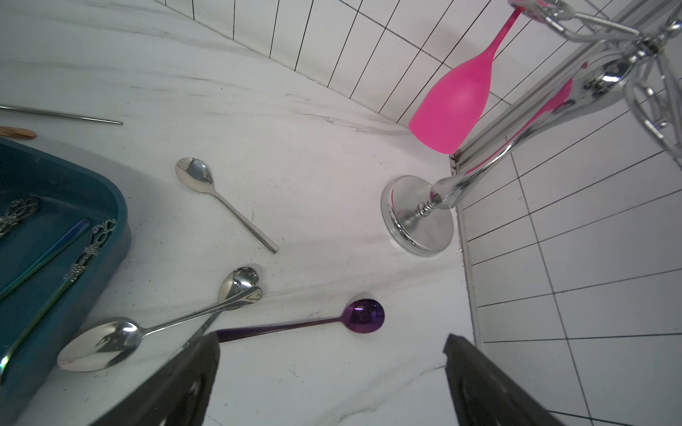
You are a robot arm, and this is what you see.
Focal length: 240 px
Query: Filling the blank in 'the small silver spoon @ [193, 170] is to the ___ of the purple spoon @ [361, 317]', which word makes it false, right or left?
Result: right
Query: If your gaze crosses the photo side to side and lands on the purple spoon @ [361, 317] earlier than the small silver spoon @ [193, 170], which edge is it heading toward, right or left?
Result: left
